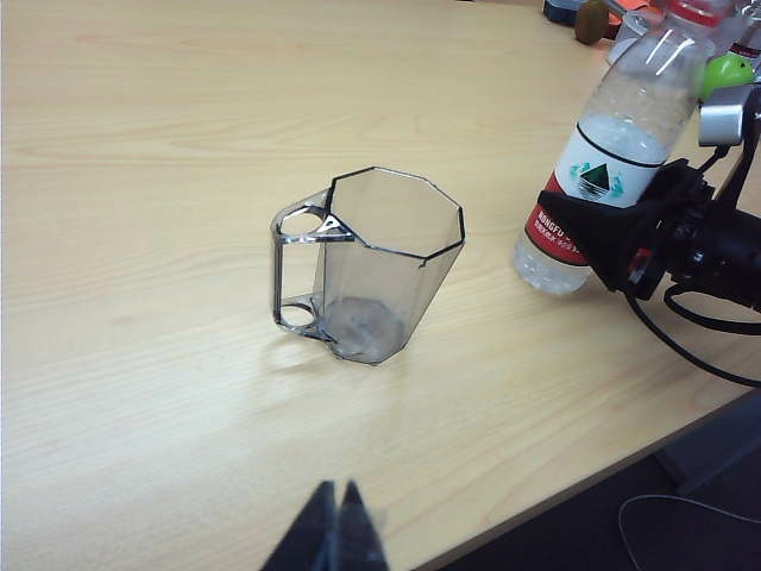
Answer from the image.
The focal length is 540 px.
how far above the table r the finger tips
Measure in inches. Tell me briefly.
The drop is 7.1in.

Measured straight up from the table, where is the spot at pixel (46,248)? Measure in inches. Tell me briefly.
Its height is 0.0in.

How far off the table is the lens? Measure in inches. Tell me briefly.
The camera is at 10.8in.

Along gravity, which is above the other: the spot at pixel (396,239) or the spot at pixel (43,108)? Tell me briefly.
It's the spot at pixel (396,239).

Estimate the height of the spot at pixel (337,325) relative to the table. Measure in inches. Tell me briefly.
It's 1.2in up.

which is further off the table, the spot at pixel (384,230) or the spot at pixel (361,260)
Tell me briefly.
It's the spot at pixel (361,260).

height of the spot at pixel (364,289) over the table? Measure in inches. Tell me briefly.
Its height is 2.7in.

